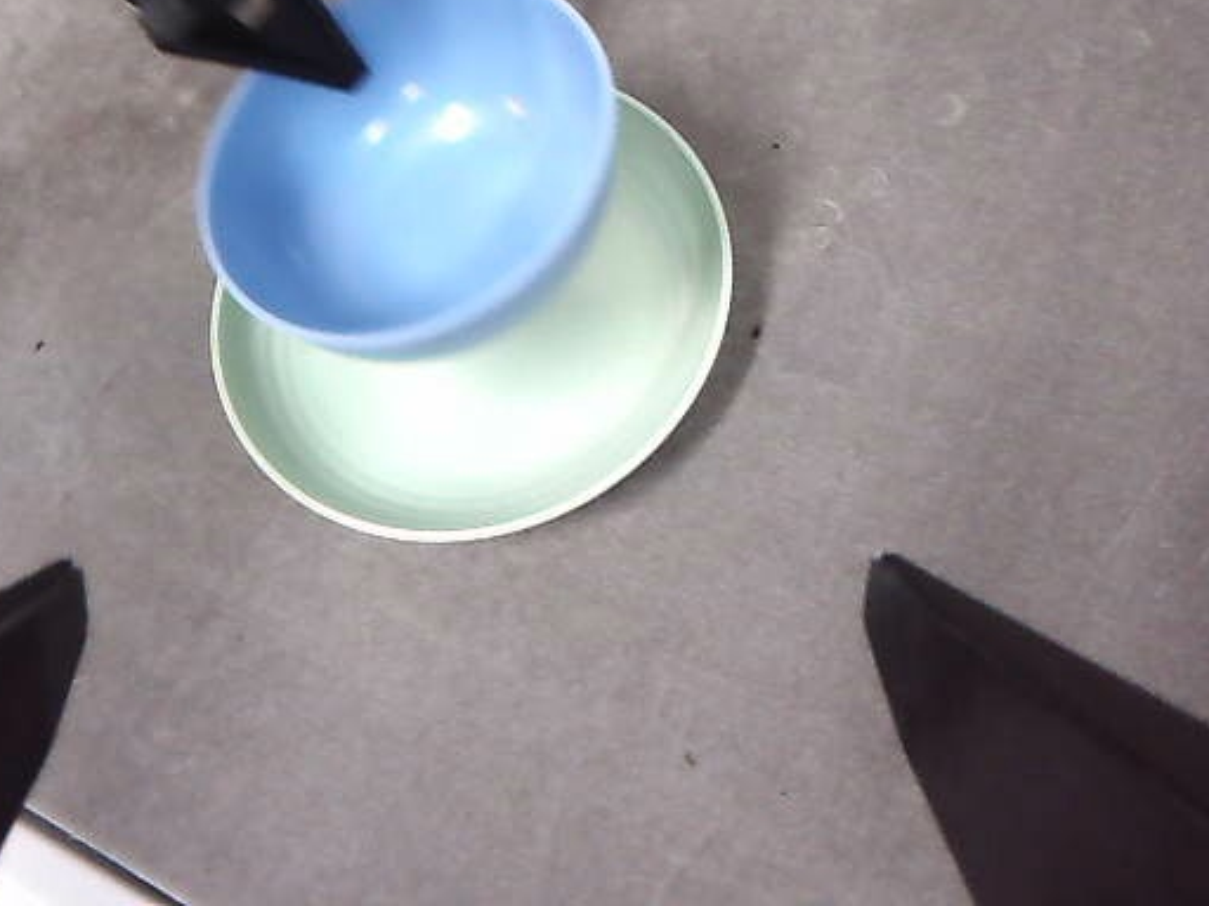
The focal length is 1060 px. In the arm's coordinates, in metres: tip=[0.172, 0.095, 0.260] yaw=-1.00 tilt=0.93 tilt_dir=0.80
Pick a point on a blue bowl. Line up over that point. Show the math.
Blue bowl: at (395, 215)
Going straight down, the gripper lands at: (697, 819)
Gap right in the picture ≈ -0.080 m
Gap up in the picture ≈ 0.189 m
Picture right, in the arm's axes = (cos(yaw), sin(yaw)) = (cos(-1.00), sin(-1.00)) = (0.540, -0.841)
Picture up, in the arm's axes = (-sin(yaw), cos(yaw)) = (0.841, 0.540)
Move = gap right * picture right + gap up * picture up = -0.080 * (0.540, -0.841) + 0.189 * (0.841, 0.540) = (0.116, 0.169) m
New position = tip + move = (0.172, 0.095) + (0.116, 0.169) = (0.288, 0.264) m
Length of the move = sqrt(0.116^2 + 0.169^2) = 0.205 m
Lined up already (within 0.02 m)? 0.205 >= 0.02, so no
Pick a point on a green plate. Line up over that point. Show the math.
Green plate: at (480, 444)
Going straight down, the gripper lands at: (697, 819)
Gap right in the picture ≈ -0.065 m
Gap up in the picture ≈ 0.125 m
Picture right, in the arm's axes = (cos(yaw), sin(yaw)) = (cos(-1.00), sin(-1.00)) = (0.540, -0.841)
Picture up, in the arm's axes = (-sin(yaw), cos(yaw)) = (0.841, 0.540)
Move = gap right * picture right + gap up * picture up = -0.065 * (0.540, -0.841) + 0.125 * (0.841, 0.540) = (0.070, 0.122) m
New position = tip + move = (0.172, 0.095) + (0.070, 0.122) = (0.242, 0.217) m
Length of the move = sqrt(0.070^2 + 0.122^2) = 0.141 m
Lined up already (within 0.02 m)? 0.141 >= 0.02, so no
